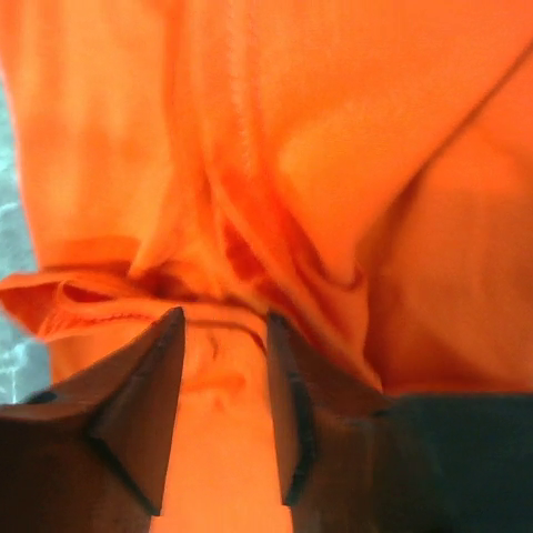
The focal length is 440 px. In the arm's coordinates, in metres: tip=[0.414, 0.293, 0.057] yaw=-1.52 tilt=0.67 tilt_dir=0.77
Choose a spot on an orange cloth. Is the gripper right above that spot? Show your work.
Orange cloth: pixel (360, 169)
Spot straight below the gripper: (231, 311)
Gap right in the picture ≈ 0.039 m
Gap up in the picture ≈ 0.052 m
Picture right, in the arm's axes = (cos(yaw), sin(yaw)) = (cos(-1.52), sin(-1.52)) = (0.051, -0.999)
Picture up, in the arm's axes = (-sin(yaw), cos(yaw)) = (0.999, 0.051)
Move = gap right × picture right + gap up × picture up = 0.039 × (0.051, -0.999) + 0.052 × (0.999, 0.051) = (0.054, -0.036) m
Target = tip + move = (0.414, 0.293) + (0.054, -0.036) = (0.468, 0.257) m
Length of the move = √(0.054² + (-0.036)²) = 0.065 m
Lined up (within 0.02 m)? 0.065 ≥ 0.02, so no
